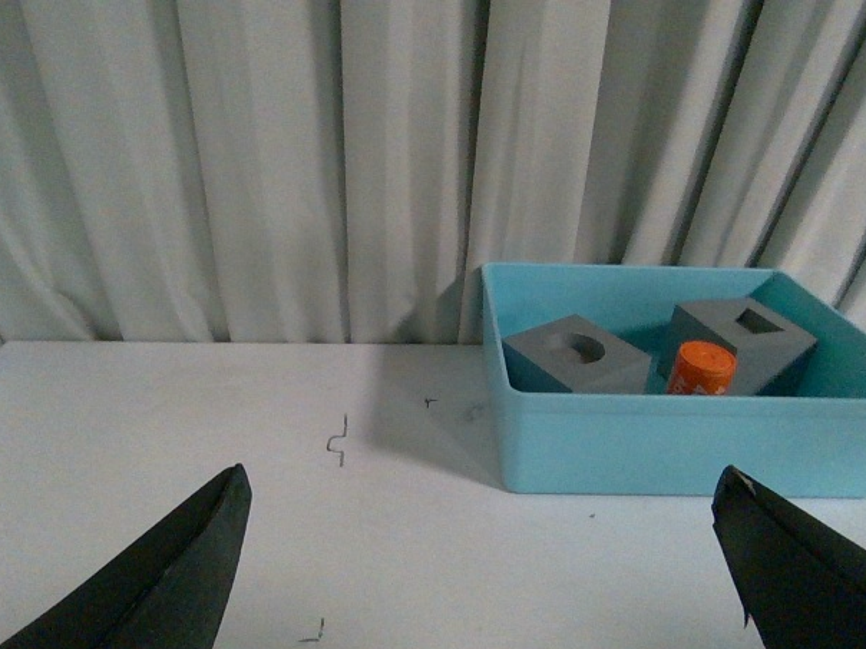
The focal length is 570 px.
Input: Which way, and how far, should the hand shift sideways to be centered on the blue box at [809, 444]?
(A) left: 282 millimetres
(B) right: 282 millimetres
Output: B
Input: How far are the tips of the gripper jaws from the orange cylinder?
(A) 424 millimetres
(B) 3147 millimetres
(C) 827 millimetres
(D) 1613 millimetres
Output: A
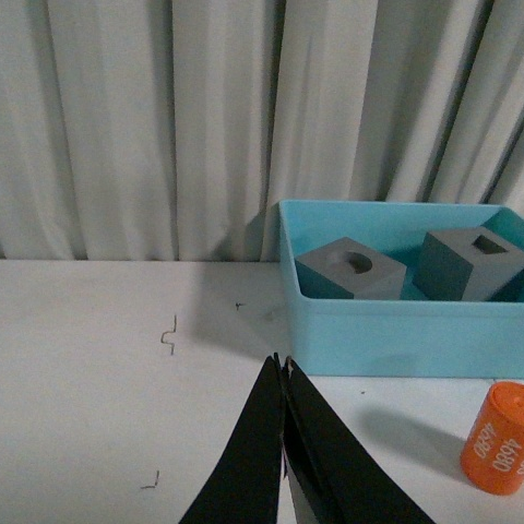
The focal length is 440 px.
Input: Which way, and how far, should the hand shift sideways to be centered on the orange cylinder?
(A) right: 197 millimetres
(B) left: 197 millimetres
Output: A
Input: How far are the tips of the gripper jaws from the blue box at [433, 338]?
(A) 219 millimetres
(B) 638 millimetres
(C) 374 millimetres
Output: C
